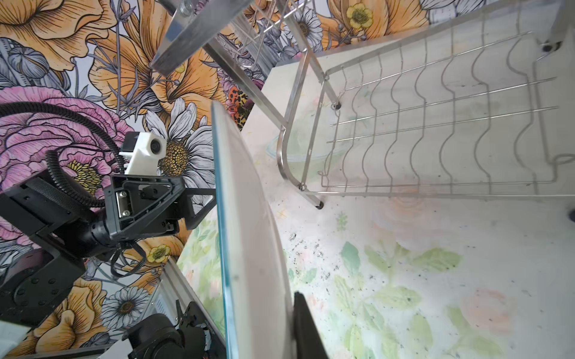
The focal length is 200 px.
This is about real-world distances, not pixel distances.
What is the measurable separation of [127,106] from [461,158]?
2.238 feet

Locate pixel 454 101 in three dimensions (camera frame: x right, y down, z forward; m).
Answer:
(0.274, -0.128, 0.320)

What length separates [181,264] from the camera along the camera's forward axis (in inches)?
24.01

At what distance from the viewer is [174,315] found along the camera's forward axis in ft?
1.759

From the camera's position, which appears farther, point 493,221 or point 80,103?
point 80,103

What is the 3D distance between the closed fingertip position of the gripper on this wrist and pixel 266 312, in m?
0.035

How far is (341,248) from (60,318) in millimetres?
697

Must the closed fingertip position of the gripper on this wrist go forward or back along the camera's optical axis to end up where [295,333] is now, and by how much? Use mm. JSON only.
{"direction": "back", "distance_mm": 23}

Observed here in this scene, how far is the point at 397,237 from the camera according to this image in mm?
303

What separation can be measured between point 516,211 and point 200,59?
719 mm

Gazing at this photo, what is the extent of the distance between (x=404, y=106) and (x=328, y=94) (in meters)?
0.145

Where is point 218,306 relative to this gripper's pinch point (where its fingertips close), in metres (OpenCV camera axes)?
(-0.147, 0.204, 0.365)

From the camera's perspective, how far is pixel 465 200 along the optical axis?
272 millimetres

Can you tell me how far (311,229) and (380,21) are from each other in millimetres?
466

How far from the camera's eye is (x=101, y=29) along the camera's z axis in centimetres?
43.0

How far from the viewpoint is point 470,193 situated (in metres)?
0.271

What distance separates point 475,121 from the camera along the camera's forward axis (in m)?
0.294

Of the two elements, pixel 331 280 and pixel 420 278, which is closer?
pixel 420 278

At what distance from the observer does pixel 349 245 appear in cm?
33.9

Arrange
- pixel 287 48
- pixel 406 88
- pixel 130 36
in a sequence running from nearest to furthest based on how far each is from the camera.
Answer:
pixel 406 88
pixel 130 36
pixel 287 48

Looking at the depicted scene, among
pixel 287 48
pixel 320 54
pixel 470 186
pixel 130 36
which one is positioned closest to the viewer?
pixel 470 186

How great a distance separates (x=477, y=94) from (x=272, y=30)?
1.824 ft

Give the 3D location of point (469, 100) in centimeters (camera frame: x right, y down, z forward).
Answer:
(28.7, -12.5, 30.8)

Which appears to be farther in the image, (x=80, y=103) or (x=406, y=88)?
(x=80, y=103)

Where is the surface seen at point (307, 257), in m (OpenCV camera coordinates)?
(0.047, 0.122, 0.375)

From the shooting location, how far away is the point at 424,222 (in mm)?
290

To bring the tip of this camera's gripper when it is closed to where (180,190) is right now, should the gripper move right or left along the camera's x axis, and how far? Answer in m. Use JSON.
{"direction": "left", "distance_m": 0.114}
